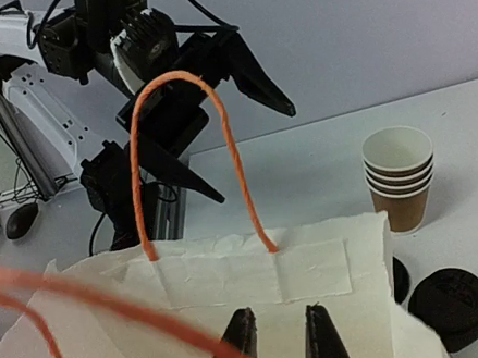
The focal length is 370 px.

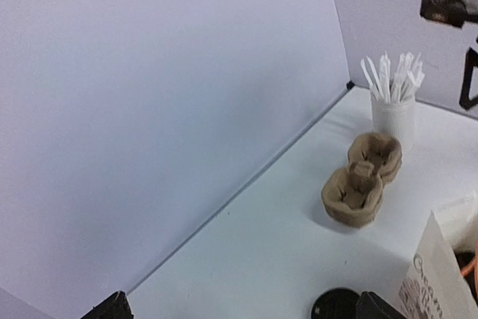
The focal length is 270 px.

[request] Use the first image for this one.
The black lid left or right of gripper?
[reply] right
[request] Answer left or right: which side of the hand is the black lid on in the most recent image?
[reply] right
